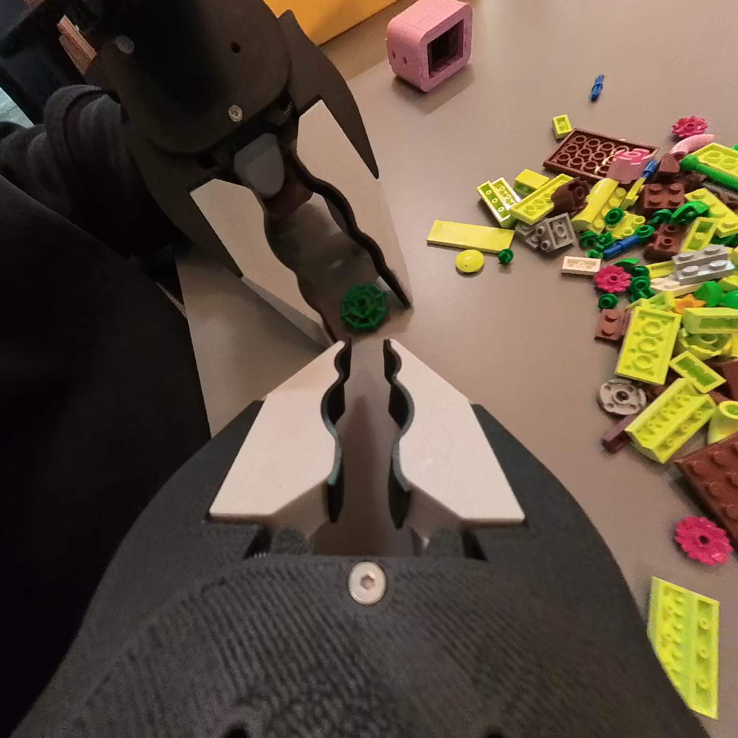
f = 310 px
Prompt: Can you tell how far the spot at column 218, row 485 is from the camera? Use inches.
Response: 3 inches or so.

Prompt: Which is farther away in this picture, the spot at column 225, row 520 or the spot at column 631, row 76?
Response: That would be the spot at column 631, row 76.

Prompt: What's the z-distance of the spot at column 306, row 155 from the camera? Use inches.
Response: The camera is 6 inches from the spot at column 306, row 155.

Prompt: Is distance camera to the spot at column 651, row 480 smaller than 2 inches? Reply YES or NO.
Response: NO.

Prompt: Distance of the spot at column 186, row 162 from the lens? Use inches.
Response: 5 inches, roughly.

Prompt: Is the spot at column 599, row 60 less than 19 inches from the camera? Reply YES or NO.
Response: YES.

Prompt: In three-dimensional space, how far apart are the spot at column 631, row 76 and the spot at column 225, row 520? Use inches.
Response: Around 13 inches, point to point.

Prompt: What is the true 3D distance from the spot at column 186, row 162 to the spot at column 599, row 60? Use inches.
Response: It comes to 11 inches.

